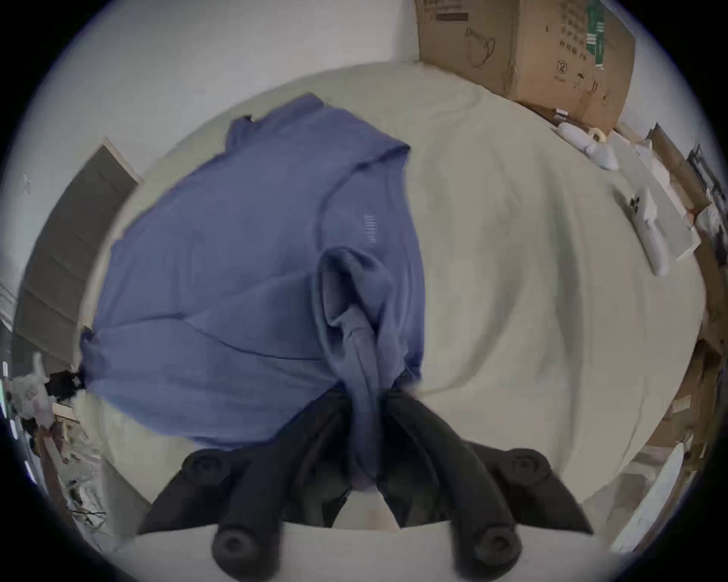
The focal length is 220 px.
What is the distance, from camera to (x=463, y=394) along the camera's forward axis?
0.106 meters

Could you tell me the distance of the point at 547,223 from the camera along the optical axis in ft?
0.455

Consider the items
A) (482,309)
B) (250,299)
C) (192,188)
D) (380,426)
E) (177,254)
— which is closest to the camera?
(380,426)

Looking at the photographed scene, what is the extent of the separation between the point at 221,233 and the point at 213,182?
9.5 centimetres

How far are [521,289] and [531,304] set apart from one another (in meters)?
0.012

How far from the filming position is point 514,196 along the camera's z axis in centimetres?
15.5

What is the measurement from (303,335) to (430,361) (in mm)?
81

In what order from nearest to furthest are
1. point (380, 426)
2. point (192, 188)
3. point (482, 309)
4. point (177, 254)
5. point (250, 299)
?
point (380, 426)
point (482, 309)
point (250, 299)
point (177, 254)
point (192, 188)

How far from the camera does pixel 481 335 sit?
0.383ft

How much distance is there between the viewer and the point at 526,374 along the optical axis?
3.99 inches

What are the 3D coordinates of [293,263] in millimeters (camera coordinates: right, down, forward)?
(-52, -21, 152)

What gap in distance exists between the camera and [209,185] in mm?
200

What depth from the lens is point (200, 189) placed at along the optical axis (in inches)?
7.88

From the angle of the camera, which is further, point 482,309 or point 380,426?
point 482,309

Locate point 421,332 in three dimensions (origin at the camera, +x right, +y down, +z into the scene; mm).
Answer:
(35, 24, 125)

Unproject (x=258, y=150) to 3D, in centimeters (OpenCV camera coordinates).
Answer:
(-12.9, -17.2, 20.7)

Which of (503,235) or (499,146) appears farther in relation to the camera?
(499,146)

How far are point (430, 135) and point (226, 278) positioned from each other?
0.890 ft

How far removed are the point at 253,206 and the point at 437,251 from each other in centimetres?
17.2

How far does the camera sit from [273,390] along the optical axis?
128mm

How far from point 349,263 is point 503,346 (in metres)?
0.111

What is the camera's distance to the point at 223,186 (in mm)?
197

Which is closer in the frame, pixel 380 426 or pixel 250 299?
pixel 380 426
